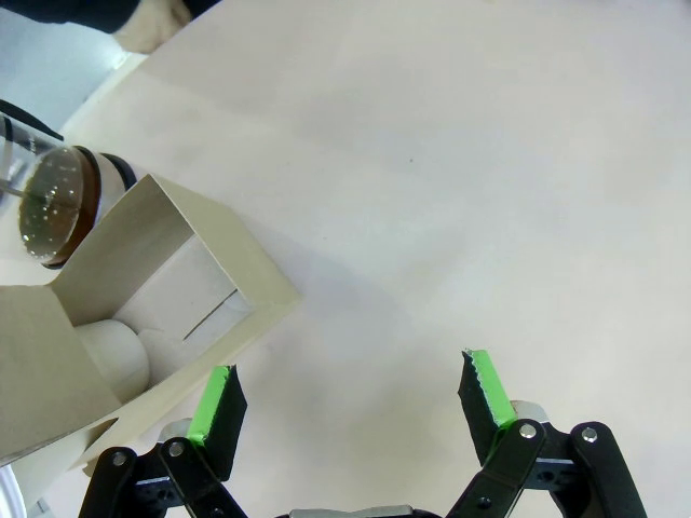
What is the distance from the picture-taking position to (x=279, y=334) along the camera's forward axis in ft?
0.810

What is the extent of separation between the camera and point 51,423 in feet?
0.379

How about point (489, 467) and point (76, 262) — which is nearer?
point (489, 467)

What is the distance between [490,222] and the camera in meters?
0.233

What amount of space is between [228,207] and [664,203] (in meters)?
0.314

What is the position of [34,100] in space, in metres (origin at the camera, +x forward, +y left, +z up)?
(1.276, 1.437, 0.757)

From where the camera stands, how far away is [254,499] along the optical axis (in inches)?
9.54

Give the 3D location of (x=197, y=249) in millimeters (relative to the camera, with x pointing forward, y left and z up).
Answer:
(256, 102, 10)

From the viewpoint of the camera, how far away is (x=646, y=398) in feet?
0.683

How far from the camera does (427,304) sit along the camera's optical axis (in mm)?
235

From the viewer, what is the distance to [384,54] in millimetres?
248

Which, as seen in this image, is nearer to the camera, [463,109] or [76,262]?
[76,262]

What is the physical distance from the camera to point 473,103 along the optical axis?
23.8cm

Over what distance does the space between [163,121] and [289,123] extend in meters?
0.105

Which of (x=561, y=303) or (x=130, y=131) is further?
(x=130, y=131)

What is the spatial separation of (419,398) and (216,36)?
30.9 cm

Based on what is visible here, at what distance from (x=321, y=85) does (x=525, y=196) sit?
0.156m
